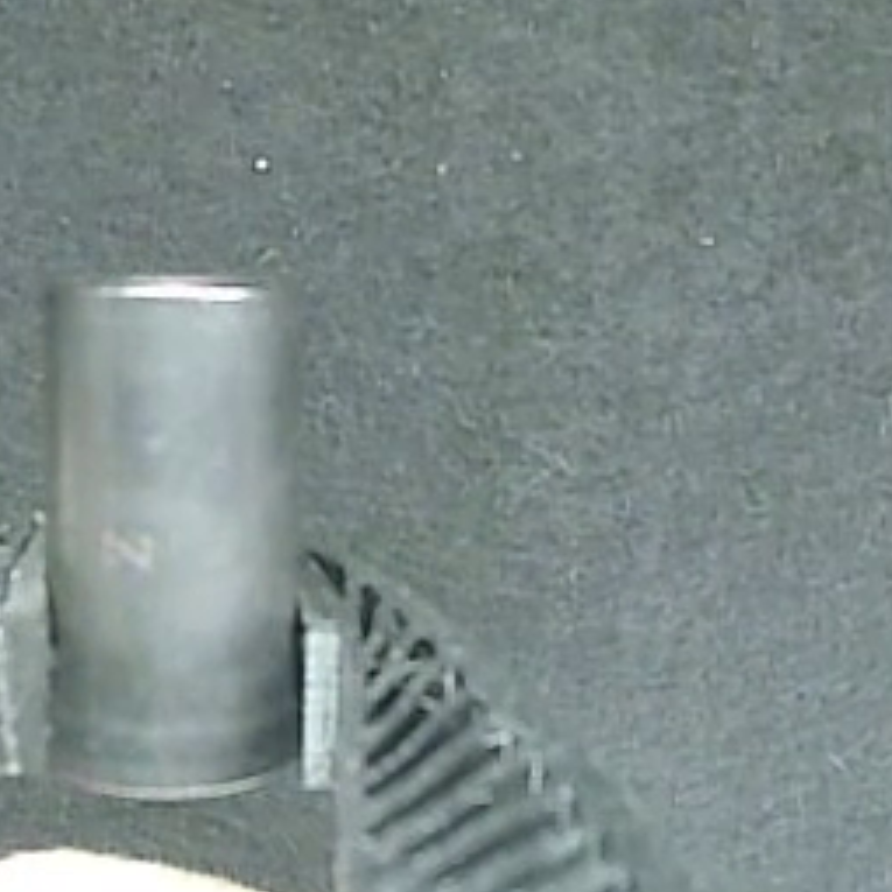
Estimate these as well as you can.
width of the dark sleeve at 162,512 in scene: 0.02 m
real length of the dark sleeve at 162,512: 0.04 m
